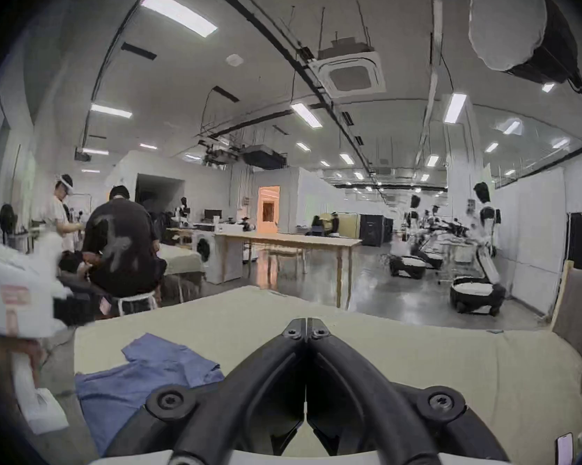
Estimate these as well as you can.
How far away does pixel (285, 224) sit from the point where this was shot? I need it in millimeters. It's roughly 7523 millimeters from the lens.
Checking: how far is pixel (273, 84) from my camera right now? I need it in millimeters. The depth is 4943 millimeters.
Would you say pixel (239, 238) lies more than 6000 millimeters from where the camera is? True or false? False
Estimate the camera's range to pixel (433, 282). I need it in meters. 2.776 meters or so.
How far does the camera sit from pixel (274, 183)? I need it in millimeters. The depth is 7788 millimeters.
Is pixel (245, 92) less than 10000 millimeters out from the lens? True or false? True
